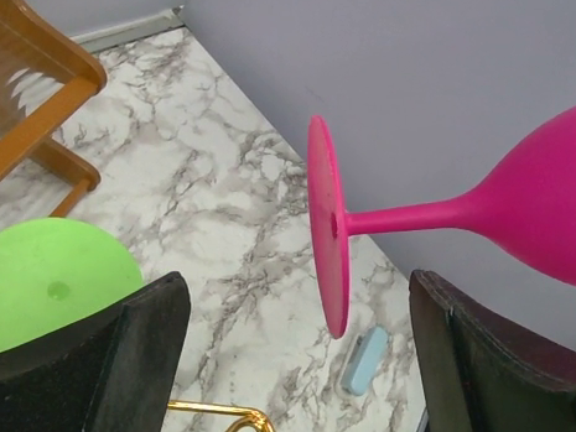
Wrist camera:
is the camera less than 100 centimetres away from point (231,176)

Yep

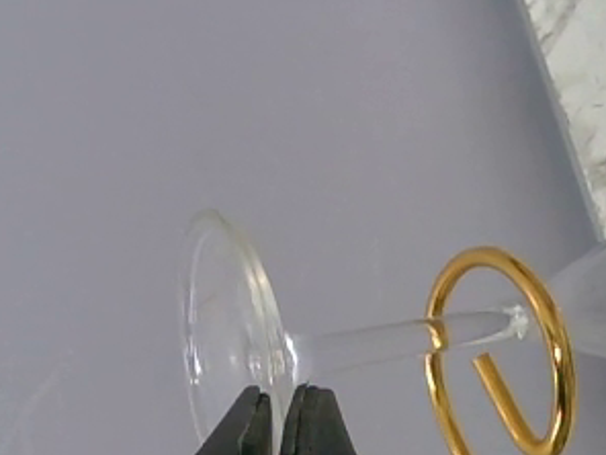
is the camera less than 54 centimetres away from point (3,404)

Yep

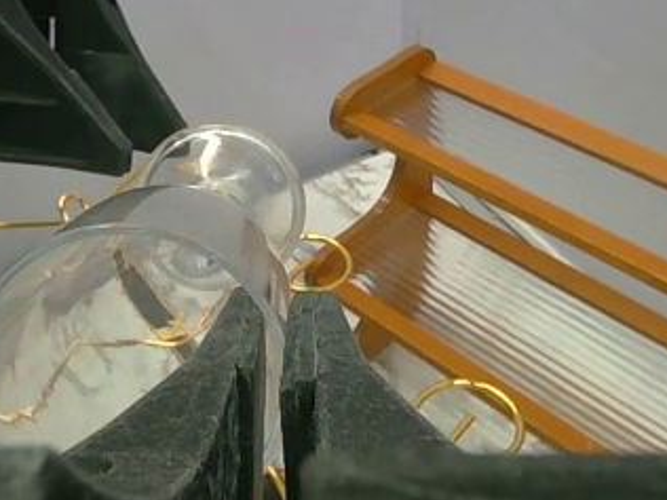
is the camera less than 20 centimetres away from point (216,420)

Yep

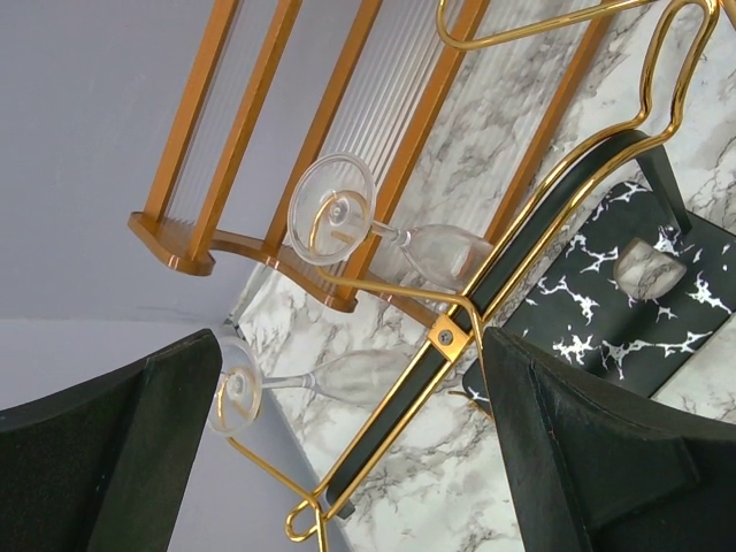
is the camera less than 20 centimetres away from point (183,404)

Yep

